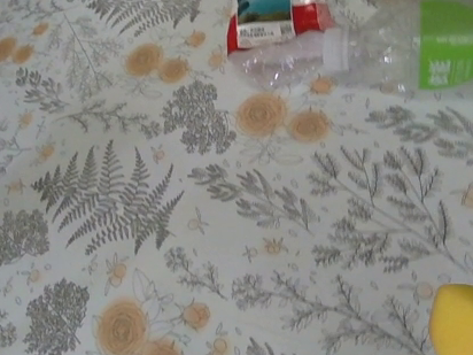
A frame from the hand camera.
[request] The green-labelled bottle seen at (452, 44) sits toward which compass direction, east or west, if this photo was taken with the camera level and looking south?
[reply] west
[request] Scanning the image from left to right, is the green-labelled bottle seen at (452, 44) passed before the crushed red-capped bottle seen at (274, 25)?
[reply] no
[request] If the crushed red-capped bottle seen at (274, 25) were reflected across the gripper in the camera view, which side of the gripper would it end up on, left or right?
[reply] left
